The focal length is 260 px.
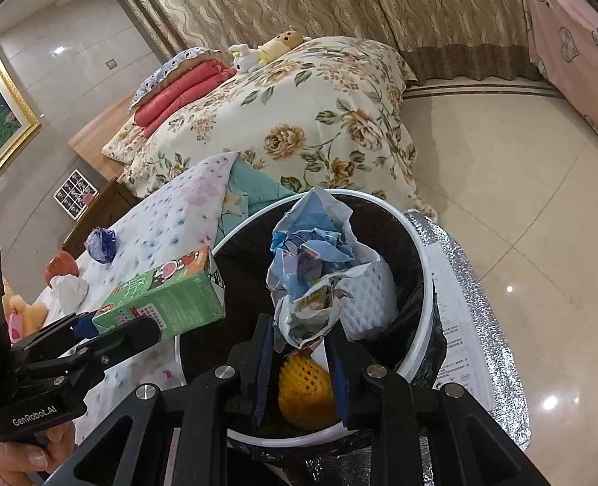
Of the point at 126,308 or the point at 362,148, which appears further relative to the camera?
the point at 362,148

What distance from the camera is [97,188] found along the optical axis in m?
1.280

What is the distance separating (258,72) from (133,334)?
1.023 m

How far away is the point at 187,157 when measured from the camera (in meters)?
1.019

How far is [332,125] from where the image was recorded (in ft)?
2.237

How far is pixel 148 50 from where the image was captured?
1.614 m

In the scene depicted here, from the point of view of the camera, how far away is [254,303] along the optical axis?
0.269m

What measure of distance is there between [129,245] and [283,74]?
68.9cm

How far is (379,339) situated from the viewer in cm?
18.6

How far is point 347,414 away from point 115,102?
2.233 meters

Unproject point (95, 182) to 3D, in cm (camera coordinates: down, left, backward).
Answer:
(-40.1, 128.9, -127.0)

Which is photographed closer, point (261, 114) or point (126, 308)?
point (126, 308)

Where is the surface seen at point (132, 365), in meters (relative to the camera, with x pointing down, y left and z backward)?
(0.098, 0.136, -0.165)

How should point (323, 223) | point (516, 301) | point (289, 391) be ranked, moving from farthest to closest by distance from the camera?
point (516, 301), point (289, 391), point (323, 223)

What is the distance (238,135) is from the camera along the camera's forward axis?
2.786 ft

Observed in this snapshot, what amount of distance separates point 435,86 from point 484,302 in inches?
60.26

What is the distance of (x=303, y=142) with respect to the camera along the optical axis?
0.764 m

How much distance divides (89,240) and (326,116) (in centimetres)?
64.9

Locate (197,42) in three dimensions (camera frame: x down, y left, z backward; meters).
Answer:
(-1.647, 0.810, -1.558)

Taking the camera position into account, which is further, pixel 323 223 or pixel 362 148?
pixel 362 148

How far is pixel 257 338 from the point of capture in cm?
9.6

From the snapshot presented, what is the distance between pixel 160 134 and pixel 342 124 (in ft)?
2.997

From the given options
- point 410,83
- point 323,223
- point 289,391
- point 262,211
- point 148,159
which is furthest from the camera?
point 410,83
